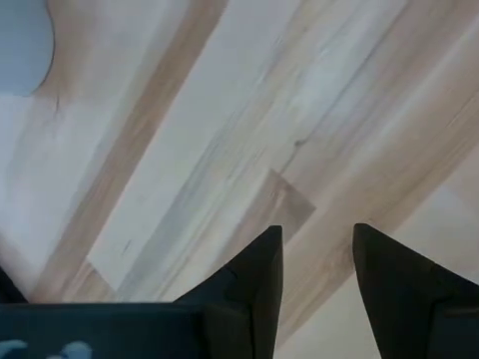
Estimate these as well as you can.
Q1. Report the distance the white pot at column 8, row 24 lies ahead of the fingertips along the gripper's heading. (Unit: cm)
A1. roughly 17.7 cm

Q2. Left of the end effector or right of it, where's the white pot?
A2. left

Q3. which way in the cam pic up or down so the jaws face the white pot
A3. up

